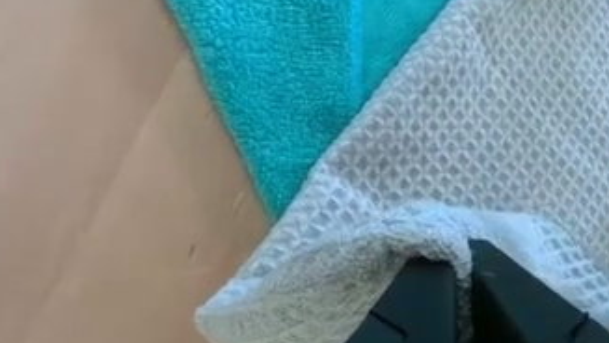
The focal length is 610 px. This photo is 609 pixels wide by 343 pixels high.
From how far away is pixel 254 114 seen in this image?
23.2 centimetres

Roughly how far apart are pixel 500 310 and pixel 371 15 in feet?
0.648

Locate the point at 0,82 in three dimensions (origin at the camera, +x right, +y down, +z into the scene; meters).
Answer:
(-0.095, -0.028, 0.208)

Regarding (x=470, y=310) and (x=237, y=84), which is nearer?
(x=470, y=310)

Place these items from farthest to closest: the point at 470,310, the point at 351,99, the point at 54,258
the point at 351,99, the point at 54,258, the point at 470,310

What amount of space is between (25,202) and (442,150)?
0.157 m

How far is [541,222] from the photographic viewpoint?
0.263 meters

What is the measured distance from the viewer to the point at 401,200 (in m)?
0.246

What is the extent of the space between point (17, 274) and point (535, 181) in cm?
21.4

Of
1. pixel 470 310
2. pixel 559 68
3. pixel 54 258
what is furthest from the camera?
pixel 559 68

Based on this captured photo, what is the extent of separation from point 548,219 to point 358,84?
0.113 metres

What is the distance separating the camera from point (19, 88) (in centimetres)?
21.0

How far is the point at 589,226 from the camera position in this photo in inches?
11.24

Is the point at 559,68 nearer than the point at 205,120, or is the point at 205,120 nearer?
the point at 205,120

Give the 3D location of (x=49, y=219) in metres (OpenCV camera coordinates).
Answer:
(-0.081, 0.015, 0.210)

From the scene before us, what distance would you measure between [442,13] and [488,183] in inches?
3.10

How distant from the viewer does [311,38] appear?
9.56 inches

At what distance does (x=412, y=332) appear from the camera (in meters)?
0.070

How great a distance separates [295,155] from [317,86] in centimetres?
2.9

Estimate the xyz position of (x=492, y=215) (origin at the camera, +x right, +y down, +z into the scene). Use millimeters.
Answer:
(82, 19, 252)

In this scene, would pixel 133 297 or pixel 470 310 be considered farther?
pixel 133 297

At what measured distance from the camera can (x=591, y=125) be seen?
0.963 feet

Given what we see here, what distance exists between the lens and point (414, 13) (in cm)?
26.2
